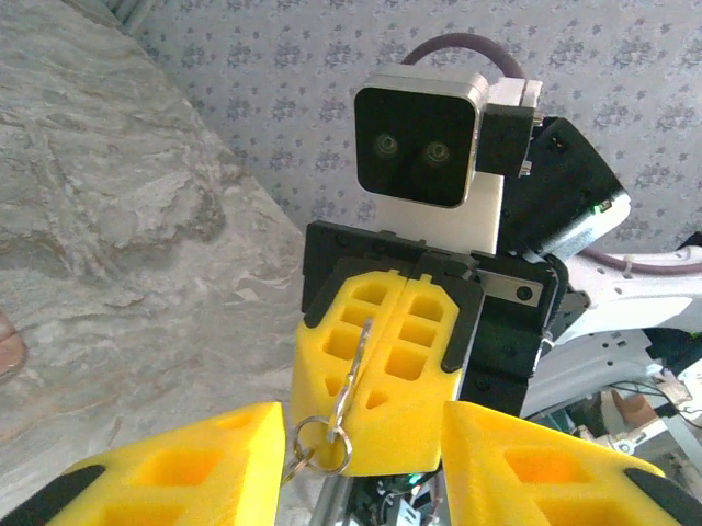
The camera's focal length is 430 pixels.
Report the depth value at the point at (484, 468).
~6.4 centimetres.

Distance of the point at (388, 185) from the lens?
~16.0 centimetres.

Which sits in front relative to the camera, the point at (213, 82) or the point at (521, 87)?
The point at (521, 87).

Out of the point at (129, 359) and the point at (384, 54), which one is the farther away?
The point at (384, 54).

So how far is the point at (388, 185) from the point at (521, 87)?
~5.9 centimetres.

